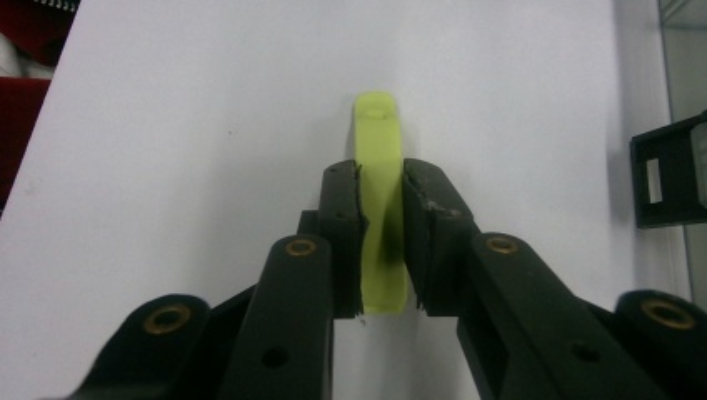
depth at the yellow-green strip near (379, 200) (millimeters) = 92
depth at point (190, 217) (millimeters) = 111
depth at point (262, 50) (millimeters) = 125
